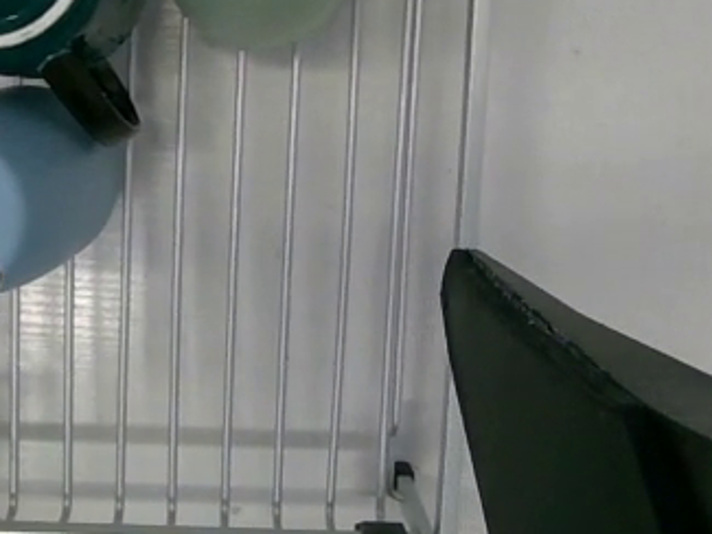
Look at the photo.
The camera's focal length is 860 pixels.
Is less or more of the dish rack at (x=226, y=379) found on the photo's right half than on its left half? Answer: less
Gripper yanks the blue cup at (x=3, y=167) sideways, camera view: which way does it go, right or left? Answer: right
